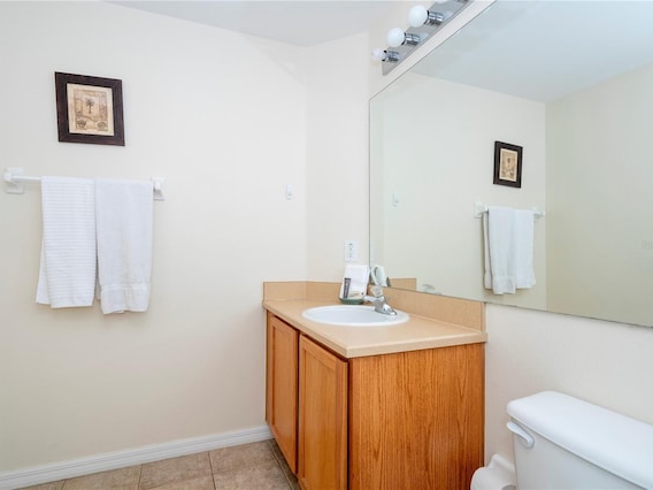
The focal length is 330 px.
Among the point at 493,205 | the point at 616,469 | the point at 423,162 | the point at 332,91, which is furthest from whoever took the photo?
the point at 332,91

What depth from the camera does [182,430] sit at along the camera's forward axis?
5.75 feet

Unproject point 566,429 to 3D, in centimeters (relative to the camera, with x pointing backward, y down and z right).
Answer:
(-77, 42, 54)

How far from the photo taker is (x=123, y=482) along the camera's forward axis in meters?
1.52

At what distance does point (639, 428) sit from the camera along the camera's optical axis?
77 cm

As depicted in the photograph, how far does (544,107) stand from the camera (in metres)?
1.05

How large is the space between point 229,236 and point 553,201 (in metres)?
1.50

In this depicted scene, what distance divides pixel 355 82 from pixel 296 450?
74.8 inches

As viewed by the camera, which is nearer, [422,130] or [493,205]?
[493,205]

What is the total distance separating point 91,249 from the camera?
4.98 ft

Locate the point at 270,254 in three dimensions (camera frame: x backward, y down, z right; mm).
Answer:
(-1969, 58, -337)

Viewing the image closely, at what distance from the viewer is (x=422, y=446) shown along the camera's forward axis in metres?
1.08

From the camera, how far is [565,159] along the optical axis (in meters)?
0.98

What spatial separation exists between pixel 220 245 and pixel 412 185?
1.08 meters

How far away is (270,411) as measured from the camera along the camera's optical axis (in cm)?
182

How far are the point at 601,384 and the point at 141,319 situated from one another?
6.10 ft

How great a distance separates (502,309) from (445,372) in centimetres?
29

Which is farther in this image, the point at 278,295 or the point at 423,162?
the point at 278,295

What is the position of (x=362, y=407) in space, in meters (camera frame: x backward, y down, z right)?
(-0.99, 0.48, 0.11)

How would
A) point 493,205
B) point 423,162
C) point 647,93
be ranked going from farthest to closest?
point 423,162
point 493,205
point 647,93

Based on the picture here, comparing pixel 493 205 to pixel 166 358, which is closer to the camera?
pixel 493 205

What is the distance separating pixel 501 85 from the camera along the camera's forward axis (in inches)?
48.5

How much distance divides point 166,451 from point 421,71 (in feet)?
7.48
